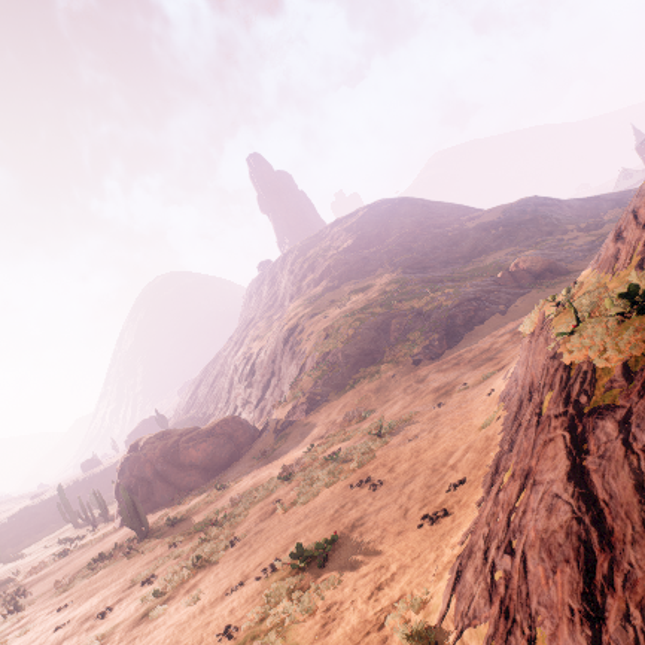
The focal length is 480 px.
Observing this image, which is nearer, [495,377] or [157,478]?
[495,377]

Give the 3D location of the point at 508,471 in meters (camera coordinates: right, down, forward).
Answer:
(2.86, 2.31, 7.75)

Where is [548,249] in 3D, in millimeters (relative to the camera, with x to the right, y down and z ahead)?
(23056, -7558, 50728)

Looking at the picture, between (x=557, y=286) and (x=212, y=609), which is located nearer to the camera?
(x=212, y=609)

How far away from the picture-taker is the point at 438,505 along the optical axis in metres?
11.2

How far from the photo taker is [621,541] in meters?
5.03

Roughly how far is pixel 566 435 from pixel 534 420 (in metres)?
1.40

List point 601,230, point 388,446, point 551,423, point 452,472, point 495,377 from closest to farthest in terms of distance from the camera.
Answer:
point 551,423 < point 452,472 < point 388,446 < point 495,377 < point 601,230

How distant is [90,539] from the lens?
33383 mm

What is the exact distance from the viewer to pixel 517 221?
62522mm

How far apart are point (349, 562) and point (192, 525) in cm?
1371

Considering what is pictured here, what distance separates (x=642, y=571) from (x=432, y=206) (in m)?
78.6

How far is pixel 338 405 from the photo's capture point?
32.0 metres

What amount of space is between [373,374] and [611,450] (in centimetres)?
2903

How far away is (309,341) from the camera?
153ft

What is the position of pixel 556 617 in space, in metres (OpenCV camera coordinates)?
(2.39, 3.05, 5.24)

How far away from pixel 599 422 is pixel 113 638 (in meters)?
13.8

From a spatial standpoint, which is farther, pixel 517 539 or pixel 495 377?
pixel 495 377

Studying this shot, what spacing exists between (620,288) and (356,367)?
2740 cm

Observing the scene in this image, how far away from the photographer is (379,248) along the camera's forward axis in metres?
70.9

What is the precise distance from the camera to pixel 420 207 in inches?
3065

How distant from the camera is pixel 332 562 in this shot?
11046 millimetres

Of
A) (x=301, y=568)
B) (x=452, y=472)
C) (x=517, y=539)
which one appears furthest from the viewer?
(x=452, y=472)
